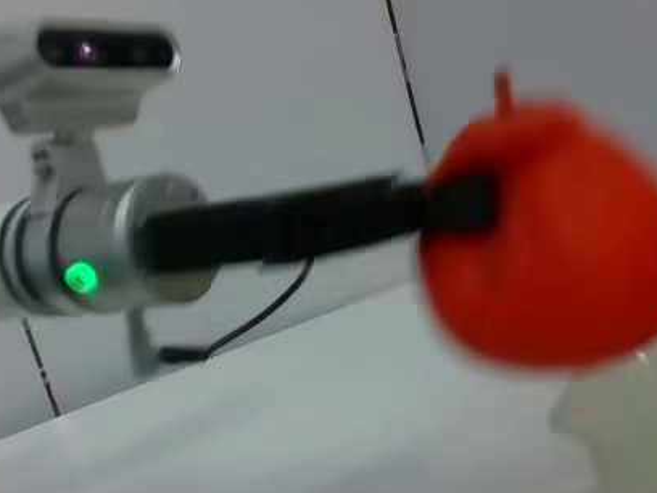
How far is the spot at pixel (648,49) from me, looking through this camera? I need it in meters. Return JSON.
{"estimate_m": 0.66}
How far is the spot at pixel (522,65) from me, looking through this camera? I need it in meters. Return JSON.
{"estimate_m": 0.78}
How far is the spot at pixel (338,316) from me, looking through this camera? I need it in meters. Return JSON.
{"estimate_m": 0.92}
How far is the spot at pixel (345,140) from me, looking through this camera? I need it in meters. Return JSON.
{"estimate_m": 0.93}
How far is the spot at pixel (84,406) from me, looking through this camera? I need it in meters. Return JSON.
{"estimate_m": 0.86}
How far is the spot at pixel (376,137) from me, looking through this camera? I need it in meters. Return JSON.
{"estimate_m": 0.94}
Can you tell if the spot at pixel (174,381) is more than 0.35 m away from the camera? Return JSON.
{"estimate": true}
